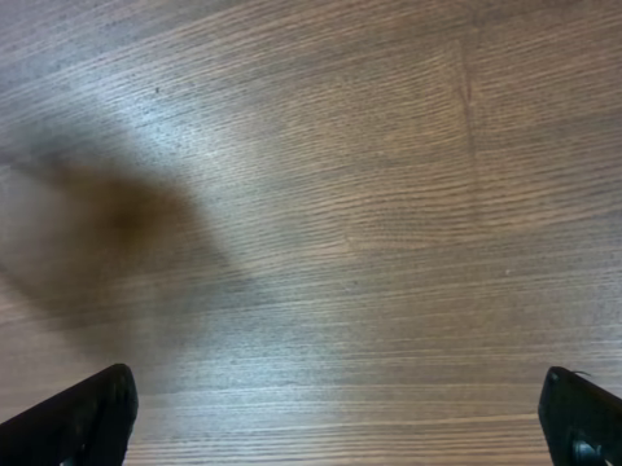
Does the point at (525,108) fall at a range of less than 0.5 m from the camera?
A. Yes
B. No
A.

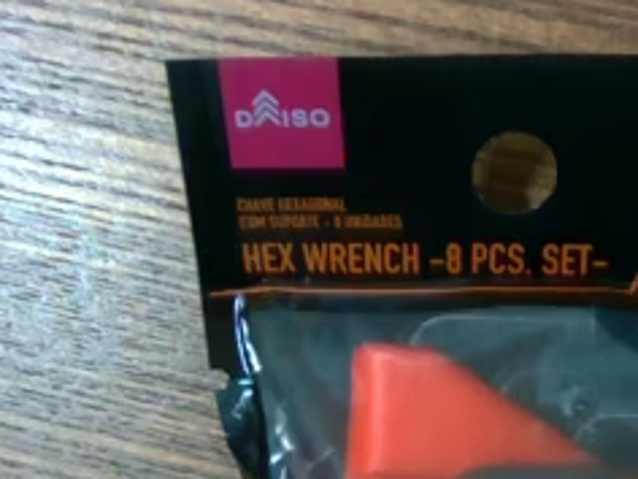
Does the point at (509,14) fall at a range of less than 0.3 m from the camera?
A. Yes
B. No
A.

